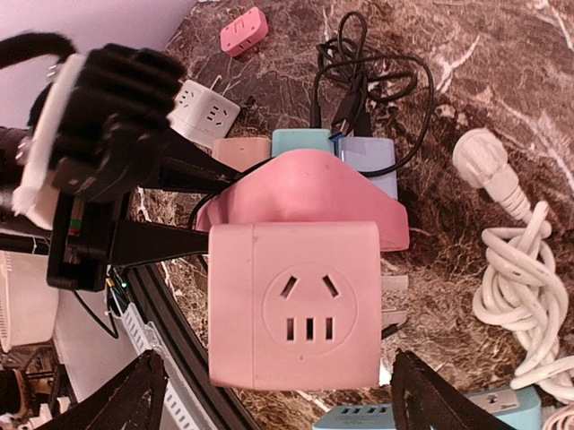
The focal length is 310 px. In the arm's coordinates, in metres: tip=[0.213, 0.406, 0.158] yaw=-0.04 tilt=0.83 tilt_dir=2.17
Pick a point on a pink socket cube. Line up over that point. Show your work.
Pink socket cube: pixel (247, 30)
Where the gripper would land: (279, 371)
Gap right in the image ≈ -0.129 m
Gap up in the image ≈ 0.319 m
Image right, in the arm's axes = (cos(yaw), sin(yaw)) = (cos(-0.04), sin(-0.04)) = (0.999, -0.040)
Image up, in the arm's axes = (-sin(yaw), cos(yaw)) = (0.040, 0.999)
Move = gap right × image right + gap up × image up = -0.129 × (0.999, -0.040) + 0.319 × (0.040, 0.999) = (-0.116, 0.324) m
New position = tip + move = (0.213, 0.406) + (-0.116, 0.324) = (0.097, 0.730) m
Distance to move = √((-0.116)² + 0.324²) = 0.344 m
Lined up already (within 0.02 m)? 0.344 ≥ 0.02, so no
